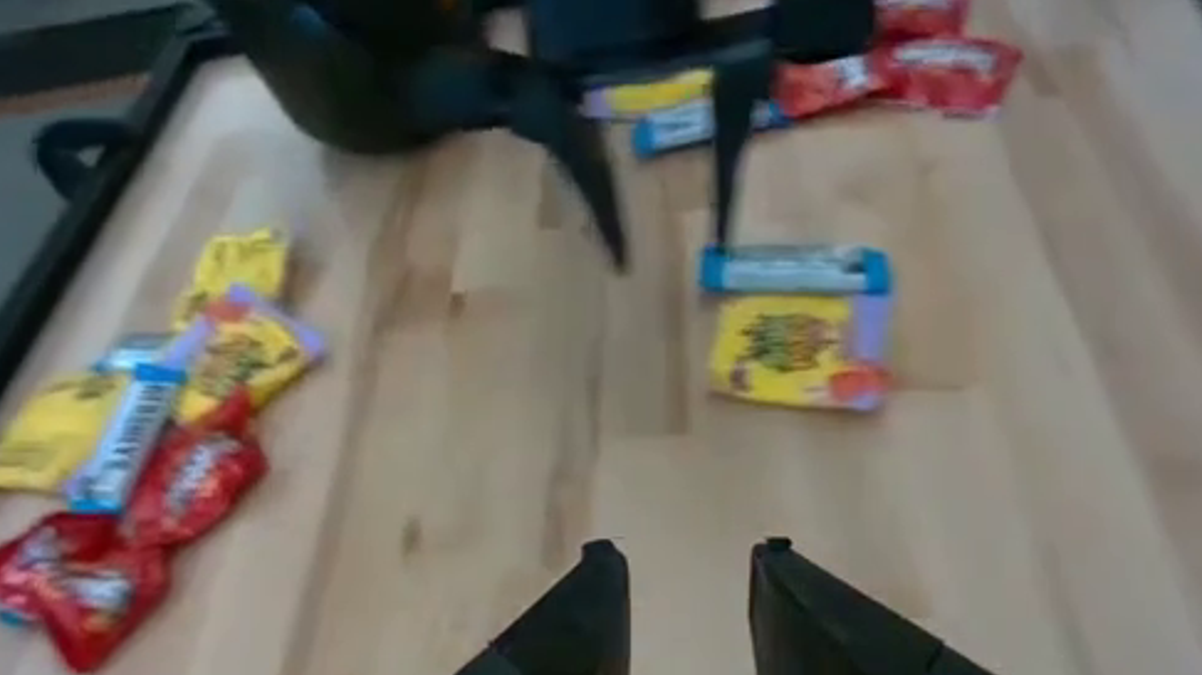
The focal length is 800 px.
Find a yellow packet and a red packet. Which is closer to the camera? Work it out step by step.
Yellow packet: at (48, 441), depth ≈ 42.7 cm
Red packet: at (206, 468), depth ≈ 38.4 cm
Depths: 38.4 < 42.7
Answer: red packet
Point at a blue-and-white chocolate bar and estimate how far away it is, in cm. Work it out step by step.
Position in the image: (750, 268)
Edge pixels: (698, 269), (889, 269)
Apparent size = 889 − 698 = 191 px
Actual size ≈ 9.5 cm
Distance from the camera = focal length × actual size / apparent size = 800 × 9.5 / 191 = 39.8 cm
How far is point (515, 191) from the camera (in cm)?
49.3
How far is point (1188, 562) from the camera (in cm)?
29.3
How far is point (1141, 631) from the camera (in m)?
0.282
